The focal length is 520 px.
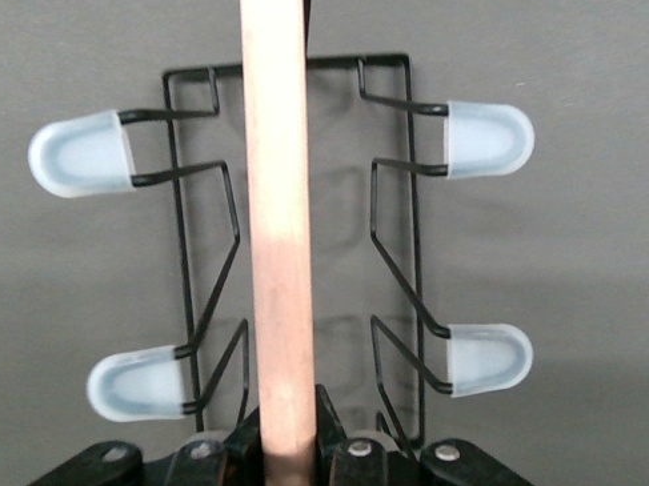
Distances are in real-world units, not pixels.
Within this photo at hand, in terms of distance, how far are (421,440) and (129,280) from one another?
20.0cm

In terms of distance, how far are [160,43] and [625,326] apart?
31.9cm

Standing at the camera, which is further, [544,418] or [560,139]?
[544,418]

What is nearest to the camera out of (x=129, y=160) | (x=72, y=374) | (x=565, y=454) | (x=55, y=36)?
(x=129, y=160)

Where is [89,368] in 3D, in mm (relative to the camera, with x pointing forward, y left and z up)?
(304, 138, -74)

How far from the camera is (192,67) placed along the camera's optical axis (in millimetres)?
281

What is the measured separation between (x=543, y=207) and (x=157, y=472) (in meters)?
0.257

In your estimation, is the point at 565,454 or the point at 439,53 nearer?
the point at 439,53

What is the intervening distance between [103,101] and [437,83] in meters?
0.184

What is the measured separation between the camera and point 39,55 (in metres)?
0.276

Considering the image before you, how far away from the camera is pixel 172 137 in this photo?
0.936ft

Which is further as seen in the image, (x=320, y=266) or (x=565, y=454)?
(x=565, y=454)

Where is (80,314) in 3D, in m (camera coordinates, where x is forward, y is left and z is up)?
(0.299, 0.141, -0.042)

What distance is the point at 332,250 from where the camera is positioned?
11.79 inches

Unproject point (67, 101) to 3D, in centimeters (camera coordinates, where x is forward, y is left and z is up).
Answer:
(28.1, 14.0, 7.7)

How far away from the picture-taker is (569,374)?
0.317 metres

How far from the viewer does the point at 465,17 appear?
0.282 meters

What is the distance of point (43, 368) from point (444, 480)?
27.4 centimetres

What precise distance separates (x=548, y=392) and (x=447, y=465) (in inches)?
9.47

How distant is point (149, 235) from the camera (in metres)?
0.294

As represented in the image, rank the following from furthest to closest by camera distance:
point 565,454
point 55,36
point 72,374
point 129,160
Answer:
point 565,454, point 72,374, point 55,36, point 129,160

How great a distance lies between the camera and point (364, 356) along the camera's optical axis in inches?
12.19

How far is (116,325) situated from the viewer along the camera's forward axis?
11.84 inches
